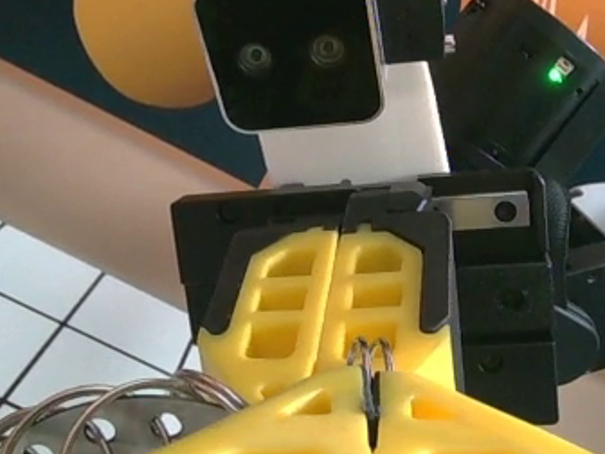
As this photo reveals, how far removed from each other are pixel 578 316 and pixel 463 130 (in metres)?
0.093

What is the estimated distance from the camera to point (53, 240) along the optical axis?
0.760m

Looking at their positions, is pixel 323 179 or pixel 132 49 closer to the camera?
pixel 323 179

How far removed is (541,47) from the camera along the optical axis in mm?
237

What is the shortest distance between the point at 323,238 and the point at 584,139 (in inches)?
5.82

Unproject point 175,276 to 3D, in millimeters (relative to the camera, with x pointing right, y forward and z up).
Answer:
(-130, 759, -50)

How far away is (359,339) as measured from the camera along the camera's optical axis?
0.451ft

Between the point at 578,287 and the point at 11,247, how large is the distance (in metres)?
0.517

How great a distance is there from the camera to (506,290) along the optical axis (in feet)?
0.624

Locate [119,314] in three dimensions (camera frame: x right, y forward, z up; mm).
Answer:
(-158, 646, -75)

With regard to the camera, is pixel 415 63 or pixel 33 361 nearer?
pixel 415 63

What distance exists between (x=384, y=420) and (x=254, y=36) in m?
0.116

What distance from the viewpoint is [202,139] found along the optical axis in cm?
72.1

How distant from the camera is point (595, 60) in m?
0.242

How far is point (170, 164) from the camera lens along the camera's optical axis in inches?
28.75

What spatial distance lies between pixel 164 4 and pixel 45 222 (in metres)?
0.258

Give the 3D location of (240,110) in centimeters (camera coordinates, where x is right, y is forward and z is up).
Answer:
(-1.6, 18.4, 3.0)

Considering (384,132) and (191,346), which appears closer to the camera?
(384,132)

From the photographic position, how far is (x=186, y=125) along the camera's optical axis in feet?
2.352

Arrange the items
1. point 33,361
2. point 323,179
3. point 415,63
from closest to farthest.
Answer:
point 415,63
point 323,179
point 33,361

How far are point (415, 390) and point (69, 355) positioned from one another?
529mm

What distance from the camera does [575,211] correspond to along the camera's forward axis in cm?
31.4

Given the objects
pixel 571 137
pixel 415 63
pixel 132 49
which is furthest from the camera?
pixel 132 49
